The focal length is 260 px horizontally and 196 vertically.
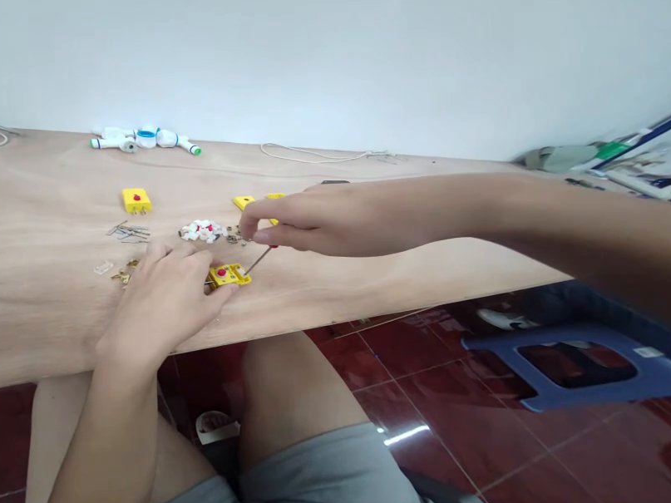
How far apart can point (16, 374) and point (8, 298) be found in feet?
0.313

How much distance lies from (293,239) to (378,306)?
21.6cm

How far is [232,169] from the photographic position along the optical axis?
50.0cm

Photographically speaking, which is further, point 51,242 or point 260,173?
point 260,173

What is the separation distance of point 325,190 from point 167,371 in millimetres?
1212

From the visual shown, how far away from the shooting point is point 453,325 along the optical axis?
5.807 ft

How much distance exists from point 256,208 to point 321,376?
0.414 m

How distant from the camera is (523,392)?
1.552 meters

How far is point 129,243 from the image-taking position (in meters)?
0.255

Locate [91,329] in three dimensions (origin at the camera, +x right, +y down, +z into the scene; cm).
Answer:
(-20.8, 9.5, 17.2)

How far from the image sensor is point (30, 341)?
13.6 cm

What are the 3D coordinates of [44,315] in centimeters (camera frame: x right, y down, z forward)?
(-25.1, 8.0, 15.5)

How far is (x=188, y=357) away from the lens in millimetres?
929

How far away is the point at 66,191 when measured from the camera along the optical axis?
0.267m

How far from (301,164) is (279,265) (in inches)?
15.61

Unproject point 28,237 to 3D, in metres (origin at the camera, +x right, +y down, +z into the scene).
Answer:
(-0.337, -0.024, 0.192)

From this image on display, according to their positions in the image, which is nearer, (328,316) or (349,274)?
(328,316)

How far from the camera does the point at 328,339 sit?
110.1 centimetres

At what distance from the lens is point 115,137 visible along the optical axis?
378mm

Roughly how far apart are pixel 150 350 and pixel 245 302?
0.138 metres
